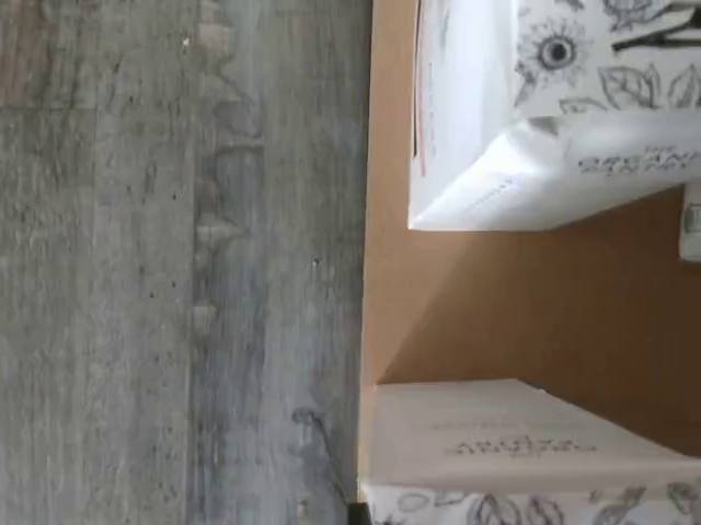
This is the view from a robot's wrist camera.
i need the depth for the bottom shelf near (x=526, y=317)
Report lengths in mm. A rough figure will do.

Around 306 millimeters.

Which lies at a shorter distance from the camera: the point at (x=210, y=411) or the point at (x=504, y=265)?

The point at (x=504, y=265).

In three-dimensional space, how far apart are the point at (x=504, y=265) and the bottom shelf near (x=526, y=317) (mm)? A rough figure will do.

Around 26 millimeters.

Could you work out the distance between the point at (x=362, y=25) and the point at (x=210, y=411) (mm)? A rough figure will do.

Around 235 millimeters.

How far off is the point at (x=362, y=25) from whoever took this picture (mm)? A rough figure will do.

Around 382 millimeters.

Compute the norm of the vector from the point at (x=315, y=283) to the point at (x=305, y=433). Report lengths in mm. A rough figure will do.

Around 84 millimeters.

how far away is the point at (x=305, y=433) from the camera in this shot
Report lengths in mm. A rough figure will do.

Around 370 millimeters.

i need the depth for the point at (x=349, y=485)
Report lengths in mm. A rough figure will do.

Around 372 millimeters.

